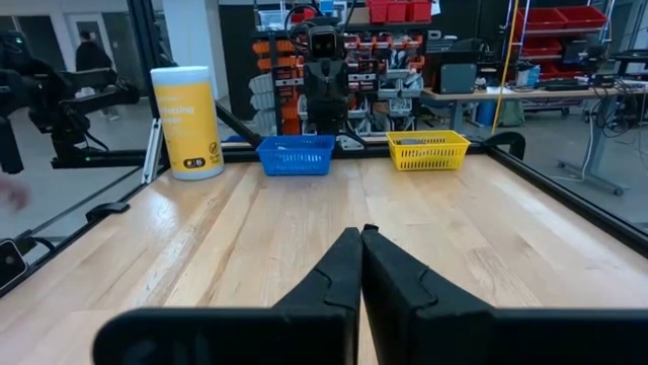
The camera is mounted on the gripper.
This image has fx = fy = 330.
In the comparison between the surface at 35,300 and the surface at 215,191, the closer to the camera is the surface at 35,300.
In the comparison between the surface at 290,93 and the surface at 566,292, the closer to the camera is the surface at 566,292.
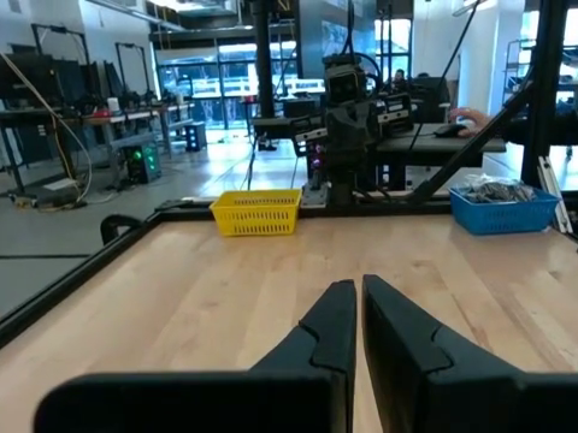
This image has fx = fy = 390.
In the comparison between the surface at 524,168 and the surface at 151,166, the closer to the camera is the surface at 524,168.
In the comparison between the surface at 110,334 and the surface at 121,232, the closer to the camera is the surface at 110,334.
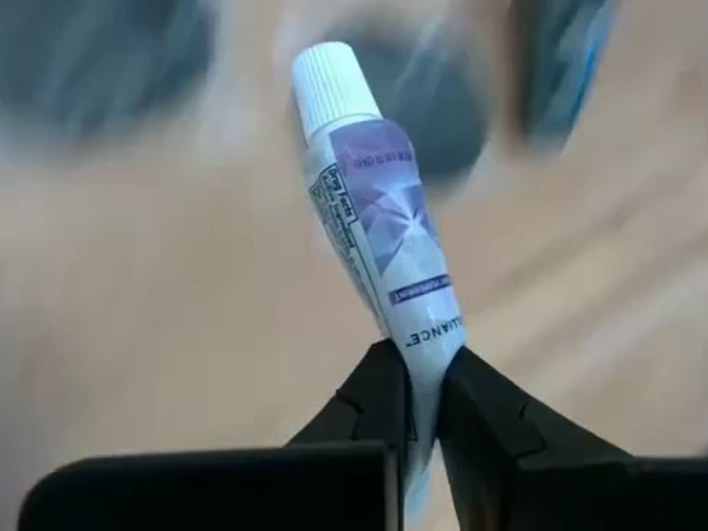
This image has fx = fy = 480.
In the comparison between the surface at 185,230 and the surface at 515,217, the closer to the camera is the surface at 185,230.
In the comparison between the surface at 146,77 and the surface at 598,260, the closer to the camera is the surface at 146,77.
